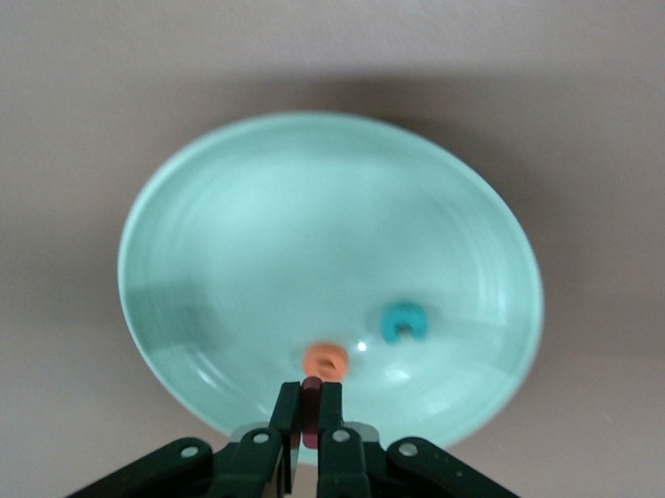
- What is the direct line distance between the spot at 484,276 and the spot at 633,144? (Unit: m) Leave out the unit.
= 0.080
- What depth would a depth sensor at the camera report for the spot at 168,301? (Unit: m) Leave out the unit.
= 0.210
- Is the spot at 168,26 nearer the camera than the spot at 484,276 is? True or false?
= true
